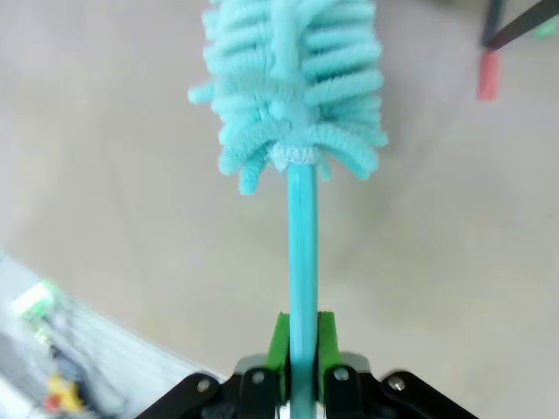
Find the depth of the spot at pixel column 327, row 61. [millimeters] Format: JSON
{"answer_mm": 104}
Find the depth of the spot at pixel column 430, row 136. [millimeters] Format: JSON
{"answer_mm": 248}
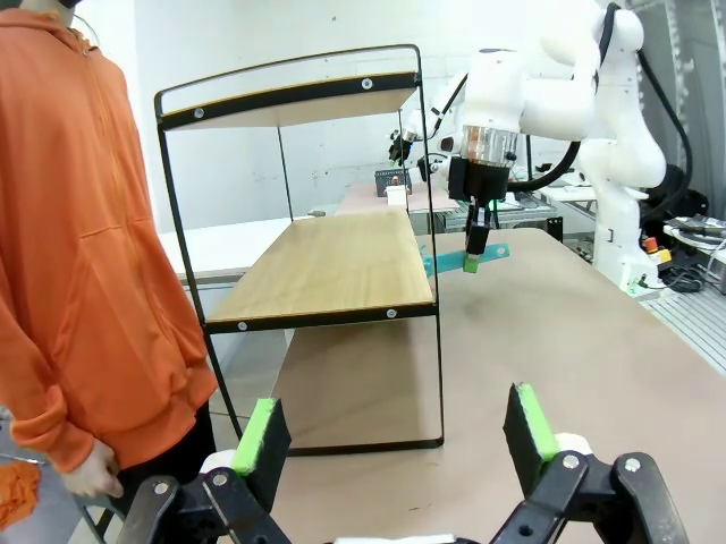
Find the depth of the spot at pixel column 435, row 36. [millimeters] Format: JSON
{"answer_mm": 3170}
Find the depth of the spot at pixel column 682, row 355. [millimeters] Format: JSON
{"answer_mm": 445}
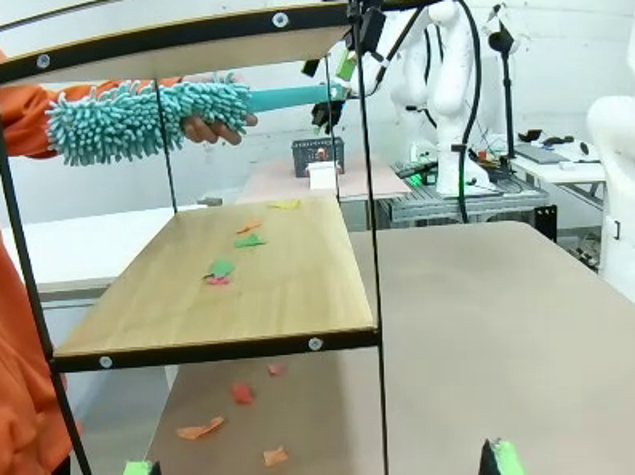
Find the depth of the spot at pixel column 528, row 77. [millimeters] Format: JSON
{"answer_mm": 3568}
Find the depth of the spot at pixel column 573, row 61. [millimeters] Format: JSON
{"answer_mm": 3556}
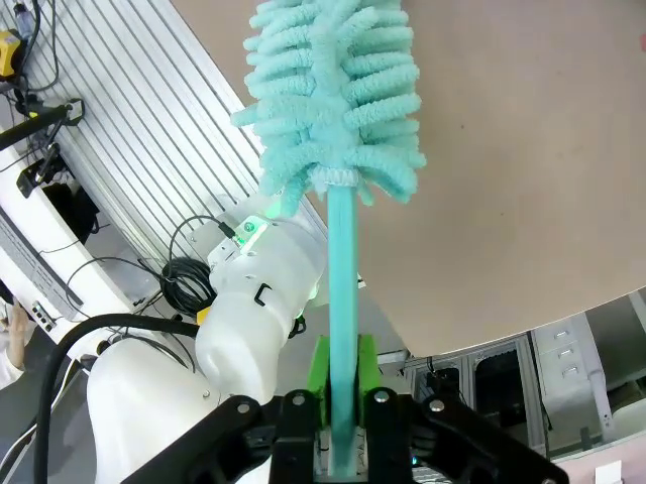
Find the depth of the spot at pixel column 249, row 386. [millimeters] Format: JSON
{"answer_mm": 392}
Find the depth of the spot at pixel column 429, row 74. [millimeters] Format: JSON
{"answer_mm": 290}
